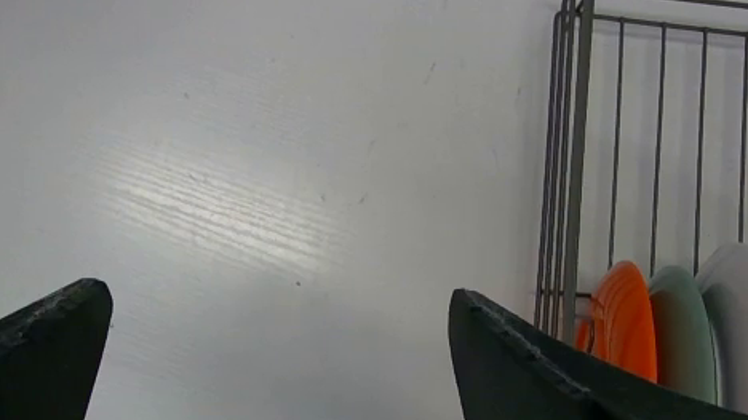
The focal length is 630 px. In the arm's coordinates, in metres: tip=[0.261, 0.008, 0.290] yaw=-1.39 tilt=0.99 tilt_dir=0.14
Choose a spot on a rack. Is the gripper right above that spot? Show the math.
Rack: at (678, 123)
Going straight down, the gripper lands at: (265, 298)
Error right in the image: about 0.290 m
Error up in the image: about 0.126 m
Image right, in the arm's axes = (cos(yaw), sin(yaw)) = (cos(-1.39), sin(-1.39)) = (0.180, -0.984)
Image up, in the arm's axes = (-sin(yaw), cos(yaw)) = (0.984, 0.180)
Move = error right * image right + error up * image up = 0.290 * (0.180, -0.984) + 0.126 * (0.984, 0.180) = (0.176, -0.263) m
Target = tip + move = (0.261, 0.008) + (0.176, -0.263) = (0.437, -0.255) m
Length of the move = sqrt(0.176^2 + (-0.263)^2) = 0.316 m
Lined up (within 0.02 m)? 0.316 >= 0.02, so no
